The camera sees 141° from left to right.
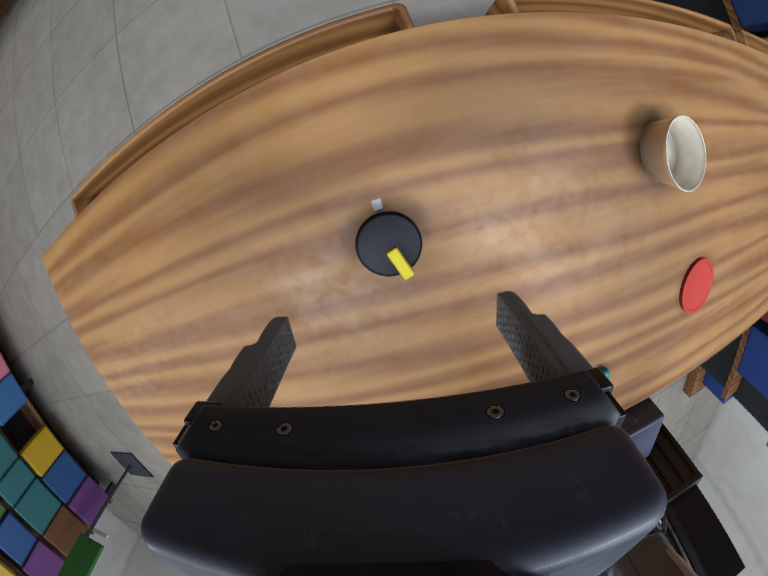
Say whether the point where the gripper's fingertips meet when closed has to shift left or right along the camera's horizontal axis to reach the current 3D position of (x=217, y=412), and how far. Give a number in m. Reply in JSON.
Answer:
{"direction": "left", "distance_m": 0.052}

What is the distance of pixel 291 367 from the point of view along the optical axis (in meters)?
0.41

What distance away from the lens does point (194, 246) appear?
34.5 cm

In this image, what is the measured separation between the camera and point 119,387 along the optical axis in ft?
1.48

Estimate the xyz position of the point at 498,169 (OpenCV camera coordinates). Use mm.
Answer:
(125, -130, 309)

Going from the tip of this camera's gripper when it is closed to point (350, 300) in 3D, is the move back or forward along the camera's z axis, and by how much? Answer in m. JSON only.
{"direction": "forward", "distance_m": 0.207}

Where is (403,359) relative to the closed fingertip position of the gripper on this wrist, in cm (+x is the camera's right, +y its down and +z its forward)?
(2.1, 7.6, 23.8)

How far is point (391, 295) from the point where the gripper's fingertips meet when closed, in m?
0.20

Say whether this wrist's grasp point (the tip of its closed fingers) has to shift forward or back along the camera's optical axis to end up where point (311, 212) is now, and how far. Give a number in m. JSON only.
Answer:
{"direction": "forward", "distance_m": 0.168}

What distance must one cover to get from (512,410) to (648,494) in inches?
1.48

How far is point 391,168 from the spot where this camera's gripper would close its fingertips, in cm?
20.7

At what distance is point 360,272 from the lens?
356 millimetres

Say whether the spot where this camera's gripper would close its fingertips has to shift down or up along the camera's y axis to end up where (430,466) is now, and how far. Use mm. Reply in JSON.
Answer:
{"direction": "down", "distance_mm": 18}

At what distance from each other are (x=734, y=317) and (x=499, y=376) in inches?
24.96

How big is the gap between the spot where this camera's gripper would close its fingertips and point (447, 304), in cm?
21.9

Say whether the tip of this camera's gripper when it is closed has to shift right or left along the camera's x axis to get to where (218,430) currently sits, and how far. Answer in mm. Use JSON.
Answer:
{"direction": "left", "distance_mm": 48}

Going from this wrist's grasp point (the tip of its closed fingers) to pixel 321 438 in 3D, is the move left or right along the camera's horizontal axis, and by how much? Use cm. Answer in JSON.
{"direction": "left", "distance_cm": 1.9}

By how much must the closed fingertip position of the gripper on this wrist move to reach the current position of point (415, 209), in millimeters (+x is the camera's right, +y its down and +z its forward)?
(29, -102, 166)

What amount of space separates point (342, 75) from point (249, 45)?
1015 millimetres

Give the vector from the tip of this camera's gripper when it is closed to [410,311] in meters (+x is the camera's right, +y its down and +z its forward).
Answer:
(0.027, 0.011, 0.211)
